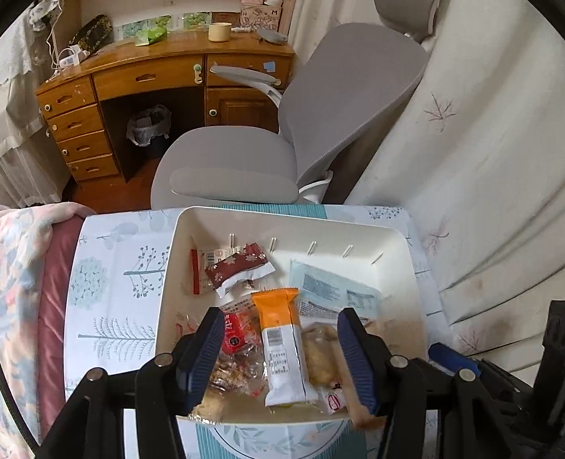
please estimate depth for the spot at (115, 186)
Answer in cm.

around 114.2 cm

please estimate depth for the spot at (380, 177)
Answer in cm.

around 46.5 cm

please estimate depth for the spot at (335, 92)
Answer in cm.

around 48.9 cm

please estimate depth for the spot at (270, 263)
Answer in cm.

around 33.2 cm

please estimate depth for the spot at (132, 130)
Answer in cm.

around 111.6 cm

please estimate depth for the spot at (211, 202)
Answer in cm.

around 39.8 cm

